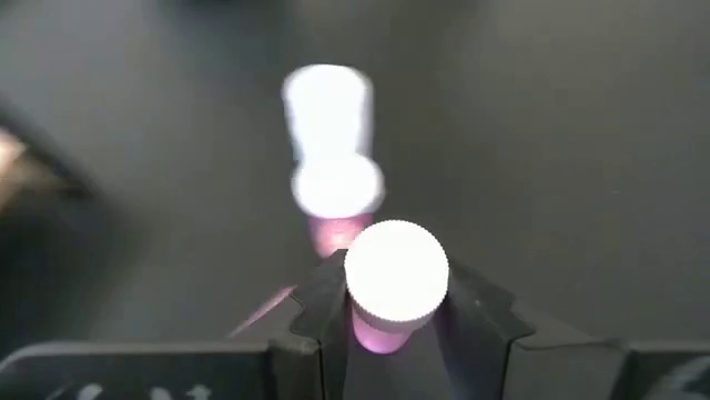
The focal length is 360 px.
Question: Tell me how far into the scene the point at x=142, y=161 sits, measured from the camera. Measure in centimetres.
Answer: 21.5

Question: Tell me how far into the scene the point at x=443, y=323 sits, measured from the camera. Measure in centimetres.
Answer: 8.8

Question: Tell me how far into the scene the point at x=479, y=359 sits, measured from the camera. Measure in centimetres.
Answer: 6.9

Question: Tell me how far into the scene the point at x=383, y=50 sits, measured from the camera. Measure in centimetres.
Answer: 26.4

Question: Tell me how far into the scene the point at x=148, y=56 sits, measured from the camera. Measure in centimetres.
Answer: 26.1

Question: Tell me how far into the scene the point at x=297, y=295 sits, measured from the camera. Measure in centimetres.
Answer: 7.6

